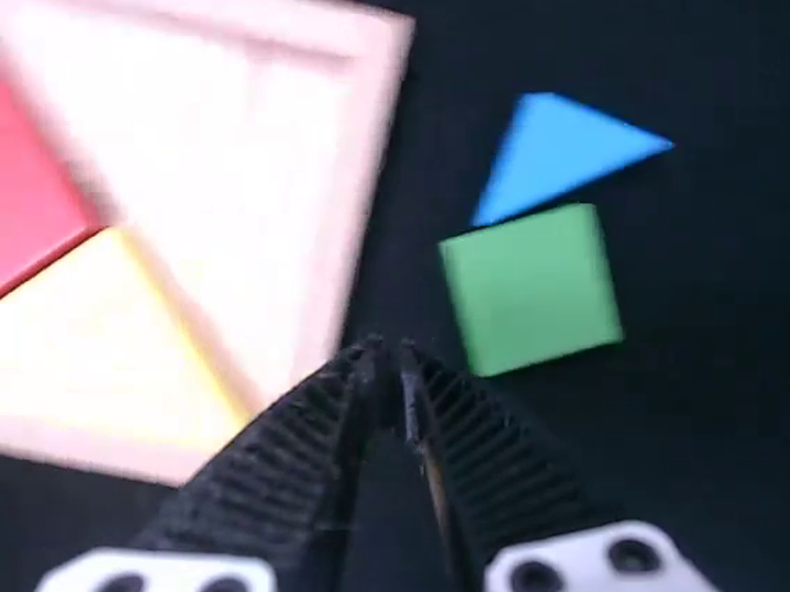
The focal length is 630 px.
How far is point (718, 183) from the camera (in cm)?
16.3
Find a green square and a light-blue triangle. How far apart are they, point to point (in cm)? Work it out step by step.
Green square: pixel (532, 286), depth ~ 15.8 cm
Light-blue triangle: pixel (563, 152), depth ~ 15.5 cm
Gap in the image plane ~ 3.4 cm
Depth gap = 15.8 - 15.5 = 0.3 cm
Distance = sqrt(gap in the image plane**2 + depth gap**2) = sqrt(3.4**2 + 0.3**2) = 3.4 cm
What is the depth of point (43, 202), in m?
0.156
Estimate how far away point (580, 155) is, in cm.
15.5
